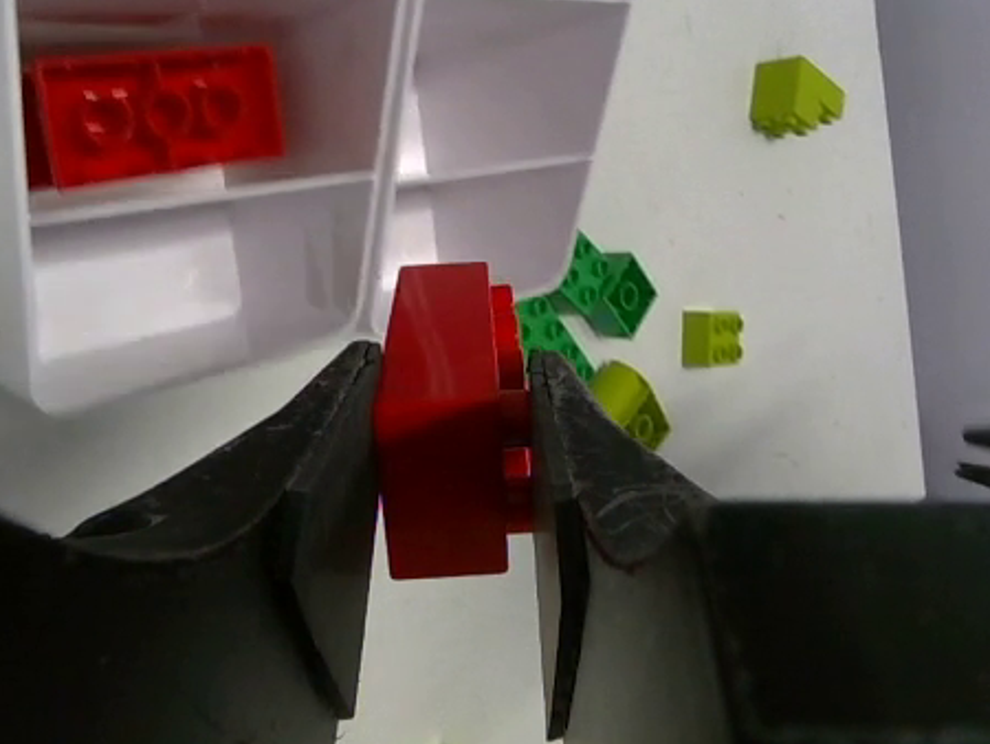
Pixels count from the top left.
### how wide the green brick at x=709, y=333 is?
34 mm

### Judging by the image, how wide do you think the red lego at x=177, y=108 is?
30 mm

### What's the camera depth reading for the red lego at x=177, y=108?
228 mm

